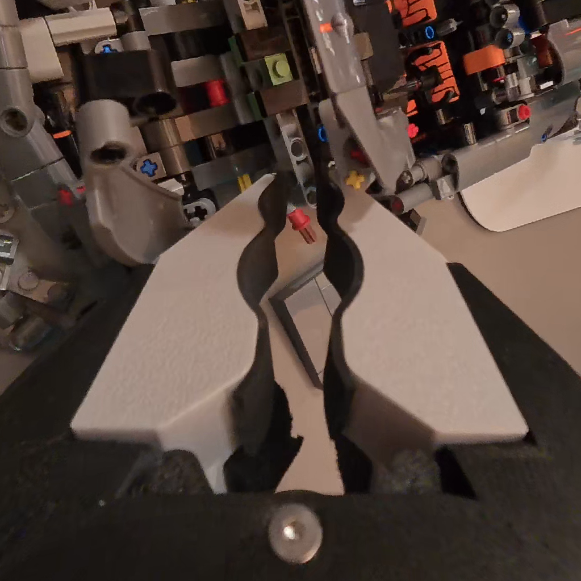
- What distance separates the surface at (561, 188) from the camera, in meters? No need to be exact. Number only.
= 0.29
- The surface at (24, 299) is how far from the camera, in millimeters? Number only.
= 129
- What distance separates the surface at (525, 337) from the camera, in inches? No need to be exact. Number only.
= 3
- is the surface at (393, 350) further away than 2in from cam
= Yes
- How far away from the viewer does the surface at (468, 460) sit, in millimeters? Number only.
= 64
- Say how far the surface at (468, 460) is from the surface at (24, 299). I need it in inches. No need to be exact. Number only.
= 5
